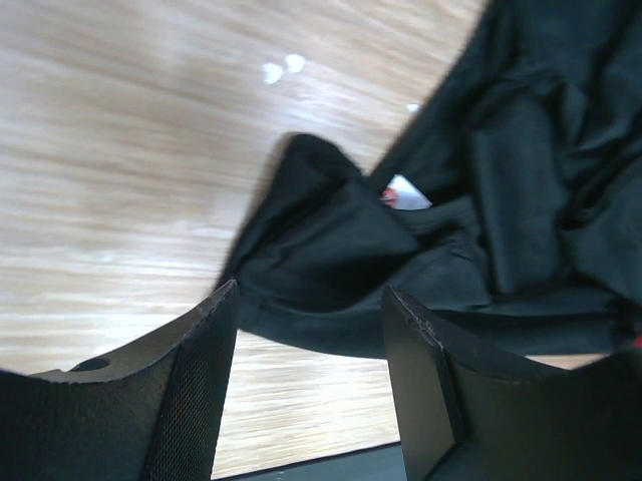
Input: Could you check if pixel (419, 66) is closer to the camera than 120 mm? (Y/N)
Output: N
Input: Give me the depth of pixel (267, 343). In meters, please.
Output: Its depth is about 0.228 m.
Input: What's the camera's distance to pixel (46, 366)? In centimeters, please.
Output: Close to 17.8 cm.
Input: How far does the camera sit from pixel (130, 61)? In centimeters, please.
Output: I'd say 13.7 cm.
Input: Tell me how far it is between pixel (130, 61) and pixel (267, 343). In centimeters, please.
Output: ~15.6 cm
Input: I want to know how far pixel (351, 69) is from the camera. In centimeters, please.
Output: 17.2 cm or so.
